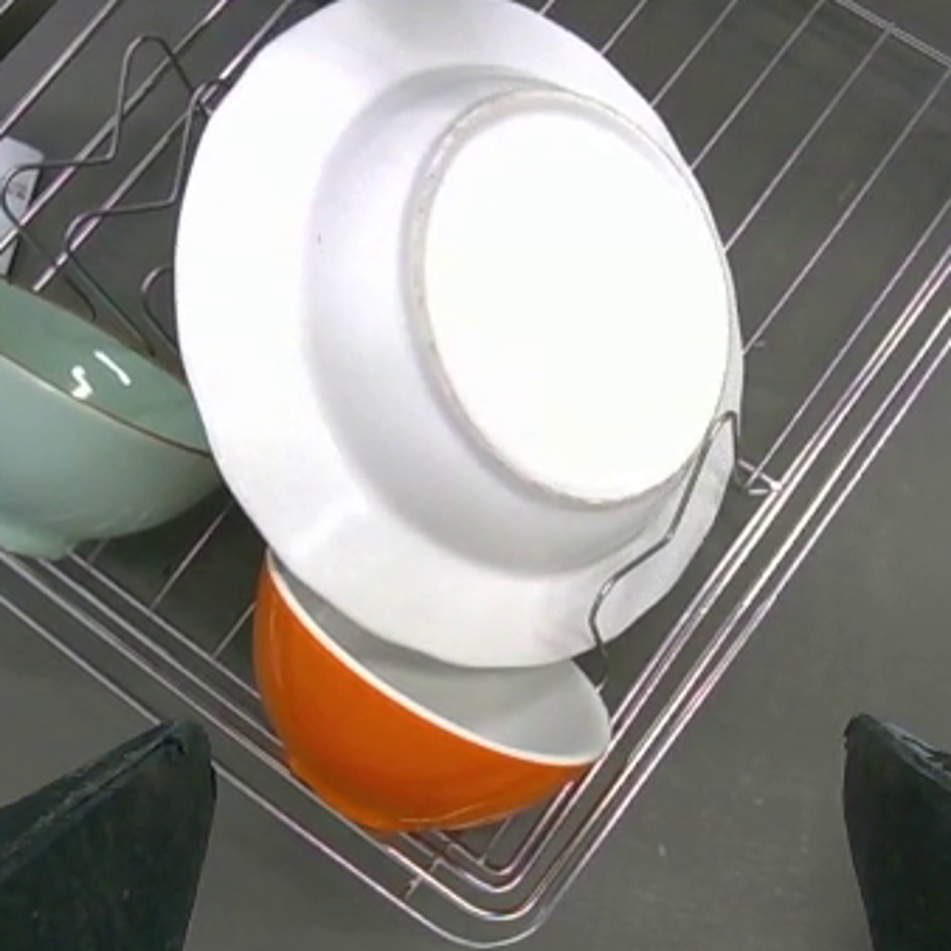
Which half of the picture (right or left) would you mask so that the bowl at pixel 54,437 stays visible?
Right

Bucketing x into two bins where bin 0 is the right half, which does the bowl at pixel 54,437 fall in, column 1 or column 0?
Column 1

